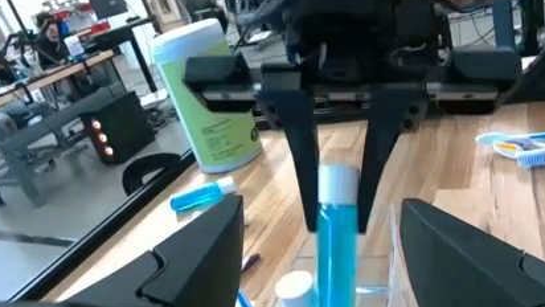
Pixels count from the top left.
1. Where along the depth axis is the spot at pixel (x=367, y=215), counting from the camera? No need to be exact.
~0.23m.
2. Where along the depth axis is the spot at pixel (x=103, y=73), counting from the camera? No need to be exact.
~4.32m.
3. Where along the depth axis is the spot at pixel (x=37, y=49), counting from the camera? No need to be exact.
~3.91m.
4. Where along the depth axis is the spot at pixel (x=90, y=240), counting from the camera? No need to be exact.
~0.58m.
